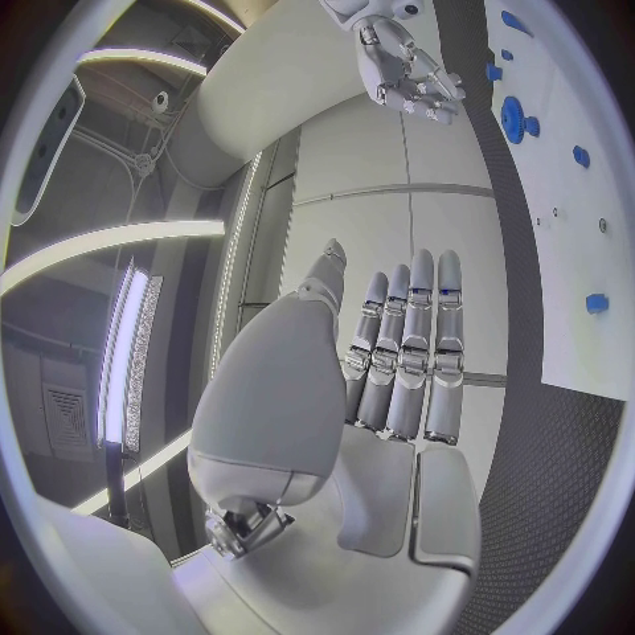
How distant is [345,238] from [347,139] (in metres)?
0.667

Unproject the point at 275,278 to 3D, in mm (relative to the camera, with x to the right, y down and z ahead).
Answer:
(-434, -337, 1718)

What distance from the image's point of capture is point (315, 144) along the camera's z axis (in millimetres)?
1196

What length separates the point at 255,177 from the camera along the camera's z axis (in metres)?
1.812

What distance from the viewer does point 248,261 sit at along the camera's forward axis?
1934 mm

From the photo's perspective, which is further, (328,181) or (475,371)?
(328,181)

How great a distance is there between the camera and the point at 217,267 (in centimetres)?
148.8

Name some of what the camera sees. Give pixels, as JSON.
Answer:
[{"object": "gear", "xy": [513, 122]}]

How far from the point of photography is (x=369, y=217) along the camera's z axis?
97.8cm

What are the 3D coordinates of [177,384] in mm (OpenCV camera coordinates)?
(-1490, 530, 1499)

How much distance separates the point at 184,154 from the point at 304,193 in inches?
47.29

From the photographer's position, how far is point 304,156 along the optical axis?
1247mm

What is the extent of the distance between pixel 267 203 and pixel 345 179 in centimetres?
118.5

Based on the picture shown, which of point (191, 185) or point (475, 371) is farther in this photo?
point (191, 185)

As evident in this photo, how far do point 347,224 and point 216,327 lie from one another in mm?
1356

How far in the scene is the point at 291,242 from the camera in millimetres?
1267

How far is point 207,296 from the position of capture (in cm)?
153.2
